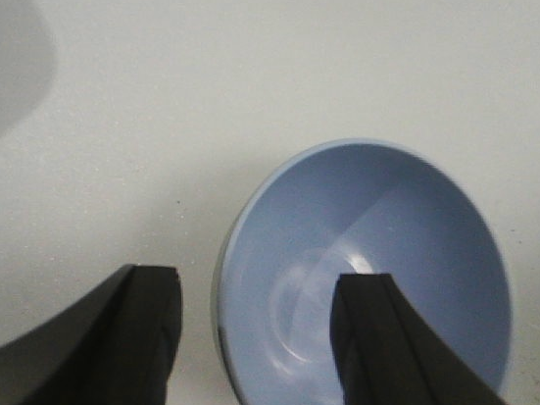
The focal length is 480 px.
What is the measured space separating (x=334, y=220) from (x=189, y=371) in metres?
0.104

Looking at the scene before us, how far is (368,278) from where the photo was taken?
0.110m

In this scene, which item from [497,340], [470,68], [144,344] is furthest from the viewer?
[470,68]

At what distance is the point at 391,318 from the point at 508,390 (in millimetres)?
210

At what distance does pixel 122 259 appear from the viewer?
0.244m

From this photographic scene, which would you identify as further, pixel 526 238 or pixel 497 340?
pixel 526 238

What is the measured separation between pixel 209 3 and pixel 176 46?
32mm

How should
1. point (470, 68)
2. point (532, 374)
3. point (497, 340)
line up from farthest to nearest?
point (470, 68)
point (532, 374)
point (497, 340)

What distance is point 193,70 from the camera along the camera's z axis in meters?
0.262

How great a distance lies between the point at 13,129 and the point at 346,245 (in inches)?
7.05

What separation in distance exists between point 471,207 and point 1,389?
7.51 inches

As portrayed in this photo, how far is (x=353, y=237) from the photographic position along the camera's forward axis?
241mm

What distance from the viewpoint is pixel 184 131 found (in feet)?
0.842

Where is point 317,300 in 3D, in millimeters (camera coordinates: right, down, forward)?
(23, 48, 238)

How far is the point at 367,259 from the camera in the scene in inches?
9.59

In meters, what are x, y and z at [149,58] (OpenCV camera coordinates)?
(-0.065, -0.078, 0.259)

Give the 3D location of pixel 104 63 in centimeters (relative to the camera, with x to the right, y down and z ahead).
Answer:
(-8.8, -7.4, 25.5)

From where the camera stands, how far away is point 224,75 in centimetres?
26.4

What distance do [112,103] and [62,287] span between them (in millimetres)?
97

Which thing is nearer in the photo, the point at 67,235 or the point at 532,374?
the point at 67,235

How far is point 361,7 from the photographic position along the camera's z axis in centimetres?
28.0

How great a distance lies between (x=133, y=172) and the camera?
0.250 m

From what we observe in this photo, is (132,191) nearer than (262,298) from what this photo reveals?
No
